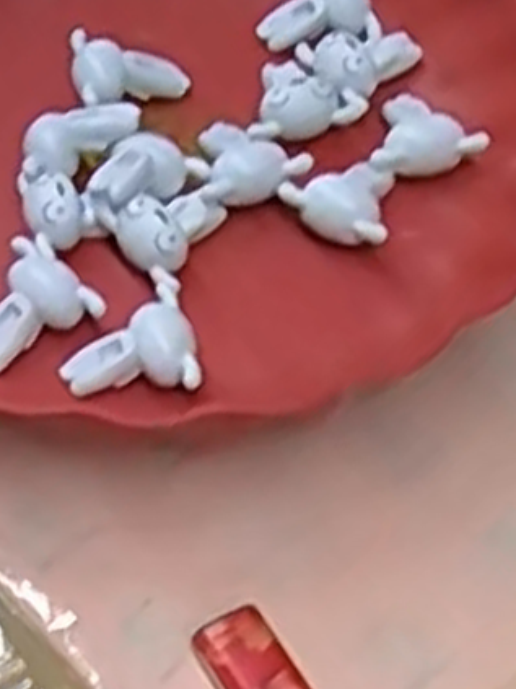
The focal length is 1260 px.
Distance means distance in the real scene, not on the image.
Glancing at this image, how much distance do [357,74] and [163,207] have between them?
87 mm

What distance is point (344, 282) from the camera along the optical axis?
1.241 ft

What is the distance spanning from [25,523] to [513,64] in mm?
209

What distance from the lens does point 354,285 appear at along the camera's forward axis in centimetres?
37.8

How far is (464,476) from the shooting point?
34.3cm

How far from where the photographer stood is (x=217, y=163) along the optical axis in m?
0.384

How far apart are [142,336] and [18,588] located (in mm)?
76

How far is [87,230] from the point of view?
0.376 m

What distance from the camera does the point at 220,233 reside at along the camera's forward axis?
0.383m

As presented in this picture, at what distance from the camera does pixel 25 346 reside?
1.158ft

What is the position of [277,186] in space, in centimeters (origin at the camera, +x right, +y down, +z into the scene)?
(0.6, -4.7, 38.4)

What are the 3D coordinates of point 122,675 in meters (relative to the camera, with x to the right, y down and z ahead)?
(-0.033, 0.081, 0.303)

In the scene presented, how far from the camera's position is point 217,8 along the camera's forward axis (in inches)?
17.53

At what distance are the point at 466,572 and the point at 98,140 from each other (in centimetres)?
16.9

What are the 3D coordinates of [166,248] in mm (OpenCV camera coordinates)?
(-26, -27, 364)

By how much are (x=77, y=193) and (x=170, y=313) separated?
5.4 centimetres

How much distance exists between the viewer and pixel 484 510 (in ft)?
1.107

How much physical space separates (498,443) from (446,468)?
1.7cm
